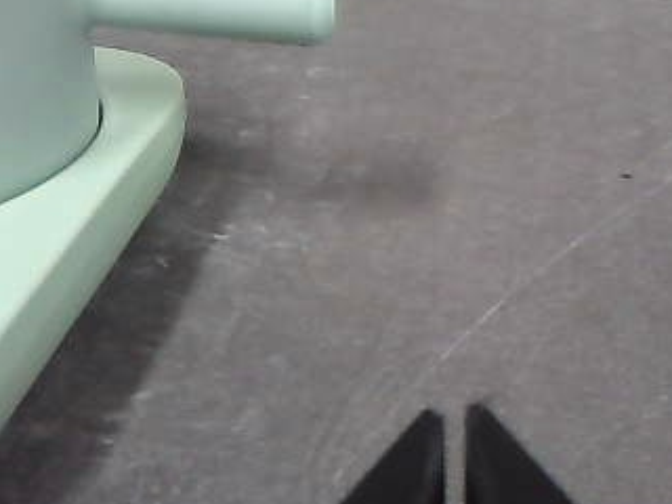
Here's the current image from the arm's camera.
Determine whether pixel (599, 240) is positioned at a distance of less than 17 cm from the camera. No
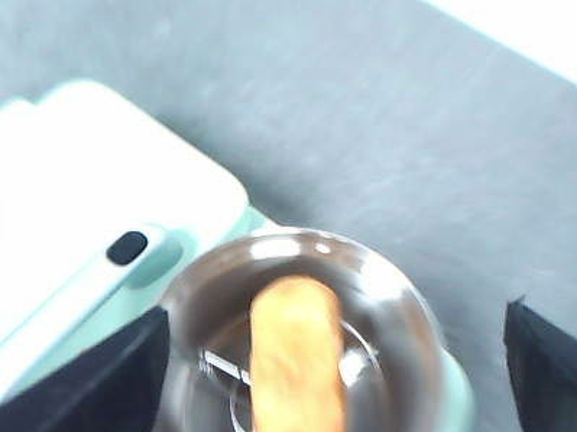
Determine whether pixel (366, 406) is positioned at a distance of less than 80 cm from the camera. Yes
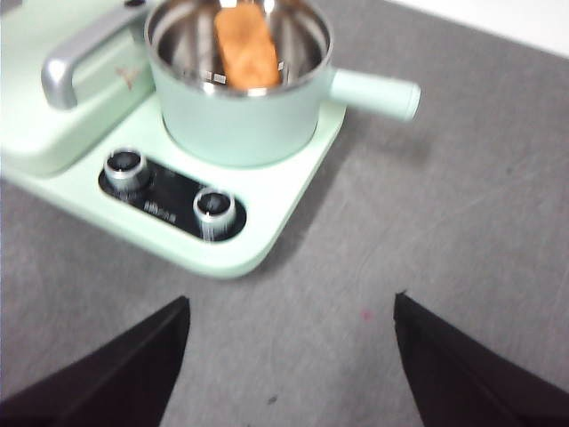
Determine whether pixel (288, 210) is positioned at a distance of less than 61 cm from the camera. Yes
